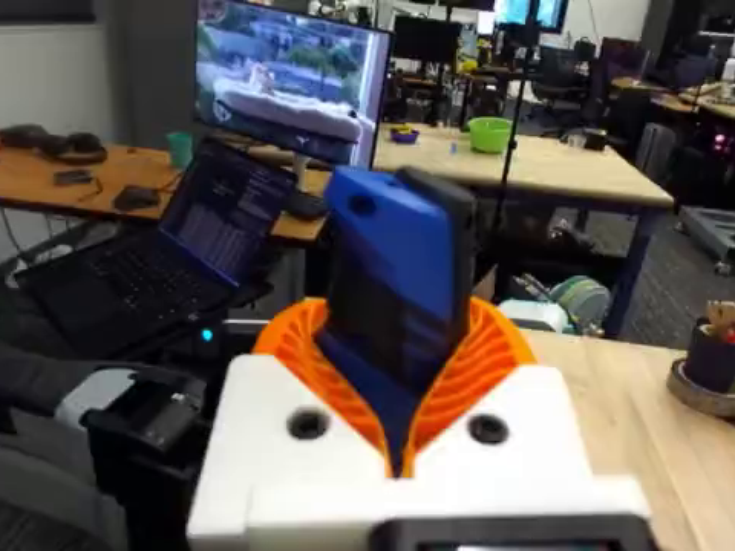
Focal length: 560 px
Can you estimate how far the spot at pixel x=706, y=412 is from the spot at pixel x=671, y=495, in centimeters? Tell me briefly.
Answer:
The spot at pixel x=671, y=495 and the spot at pixel x=706, y=412 are 19.8 cm apart.
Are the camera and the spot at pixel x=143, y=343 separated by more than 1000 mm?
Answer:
no
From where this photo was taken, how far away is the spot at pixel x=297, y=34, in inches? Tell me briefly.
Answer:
Along the camera's viewing axis, the spot at pixel x=297, y=34 is 59.0 in out.
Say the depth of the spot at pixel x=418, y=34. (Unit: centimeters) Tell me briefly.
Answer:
From the lens, the spot at pixel x=418, y=34 is about 552.5 cm away.
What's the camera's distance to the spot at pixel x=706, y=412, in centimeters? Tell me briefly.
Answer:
Along the camera's viewing axis, the spot at pixel x=706, y=412 is 75.8 cm out.
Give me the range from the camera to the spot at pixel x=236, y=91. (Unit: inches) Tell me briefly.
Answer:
Along the camera's viewing axis, the spot at pixel x=236, y=91 is 64.9 in out.
